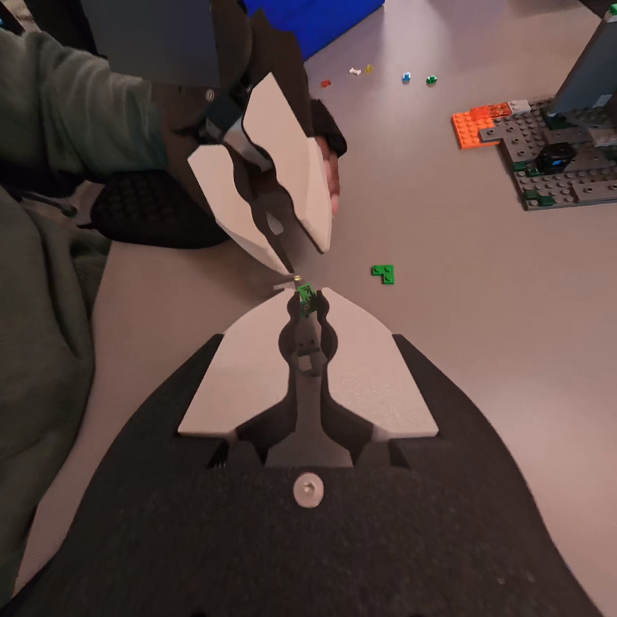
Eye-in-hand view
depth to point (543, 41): 11.3 in.
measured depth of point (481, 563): 1.6 in.
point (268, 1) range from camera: 11.0 in.
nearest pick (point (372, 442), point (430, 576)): Point (430, 576).
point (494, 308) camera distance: 7.1 in.
